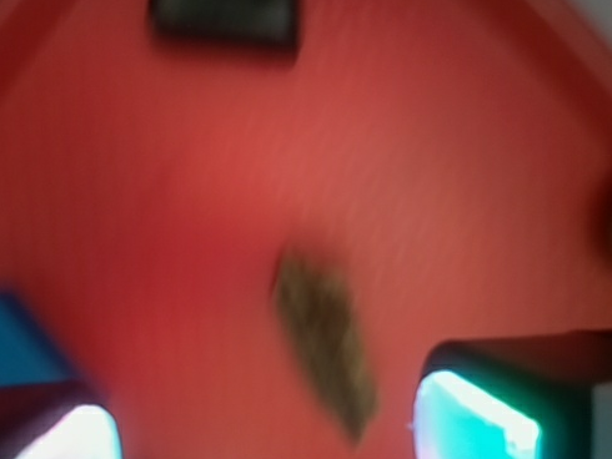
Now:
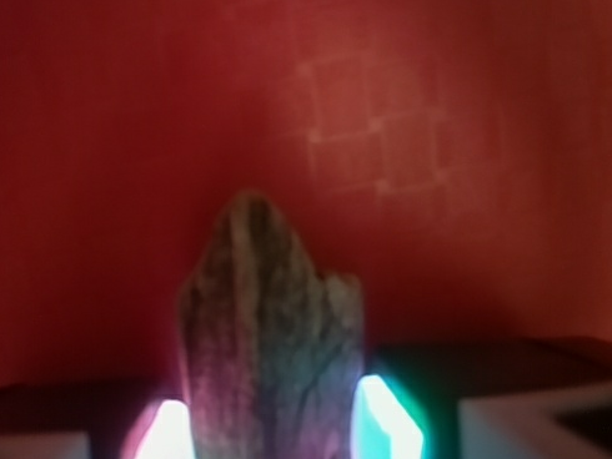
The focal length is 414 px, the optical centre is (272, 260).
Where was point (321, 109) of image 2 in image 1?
[381, 220]
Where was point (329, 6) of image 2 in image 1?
[389, 179]
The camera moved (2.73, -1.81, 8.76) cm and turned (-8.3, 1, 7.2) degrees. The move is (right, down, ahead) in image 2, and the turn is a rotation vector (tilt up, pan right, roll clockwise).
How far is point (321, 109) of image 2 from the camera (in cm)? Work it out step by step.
In image 1: (381, 220)
Lens distortion: small
Corrected for the turn = (381, 220) rotated by (8.3, -1, -7.2) degrees = (366, 145)
Parallax in x = 366 - 321 = 45 px
Pixels from centre = 366 - 272 = 94 px
Depth = (focal length * move right - pixels from centre * move ahead) / parallax = (414 * 2.73 - 94 * 8.76) / 45 = (1130.22 - 823.44) / 45 = 306.78 / 45 = 6.8 cm
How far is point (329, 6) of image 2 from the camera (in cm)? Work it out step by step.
In image 1: (389, 179)
Lens distortion: too large to triangulate
Depth: about 6.3 cm
